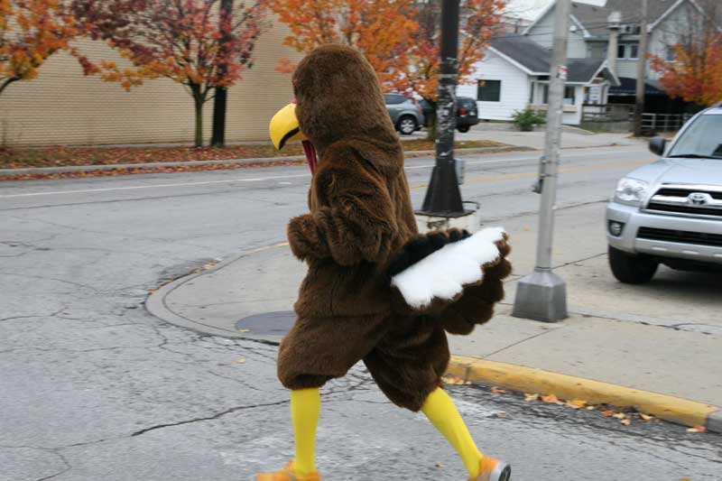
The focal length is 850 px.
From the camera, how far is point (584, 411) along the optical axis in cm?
503

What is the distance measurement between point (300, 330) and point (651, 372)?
2.98 meters

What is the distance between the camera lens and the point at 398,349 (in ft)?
11.6

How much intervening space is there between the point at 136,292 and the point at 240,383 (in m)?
2.85

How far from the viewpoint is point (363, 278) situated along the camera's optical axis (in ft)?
11.1

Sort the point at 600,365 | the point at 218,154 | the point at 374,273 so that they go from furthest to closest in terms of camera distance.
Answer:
the point at 218,154
the point at 600,365
the point at 374,273

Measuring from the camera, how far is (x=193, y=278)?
8547 mm

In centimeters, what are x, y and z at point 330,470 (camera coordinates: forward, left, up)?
(410, 15, -111)

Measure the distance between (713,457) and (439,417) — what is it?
169cm

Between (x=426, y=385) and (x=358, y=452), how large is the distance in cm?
93

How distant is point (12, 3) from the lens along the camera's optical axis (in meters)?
18.0

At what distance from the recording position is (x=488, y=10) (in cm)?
2852

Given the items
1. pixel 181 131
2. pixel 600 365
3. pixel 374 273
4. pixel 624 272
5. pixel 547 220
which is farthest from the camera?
pixel 181 131

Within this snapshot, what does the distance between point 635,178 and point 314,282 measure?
535 centimetres

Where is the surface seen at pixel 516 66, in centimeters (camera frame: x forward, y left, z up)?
(4959, -907, 1014)

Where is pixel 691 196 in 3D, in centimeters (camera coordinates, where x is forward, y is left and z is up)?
(739, -287, 38)

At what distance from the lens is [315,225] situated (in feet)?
10.6

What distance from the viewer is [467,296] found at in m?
3.75

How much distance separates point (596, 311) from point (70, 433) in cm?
446

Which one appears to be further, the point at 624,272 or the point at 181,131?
the point at 181,131

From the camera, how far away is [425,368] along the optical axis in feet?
11.8

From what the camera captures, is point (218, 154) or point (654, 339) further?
point (218, 154)

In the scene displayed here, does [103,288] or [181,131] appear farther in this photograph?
[181,131]
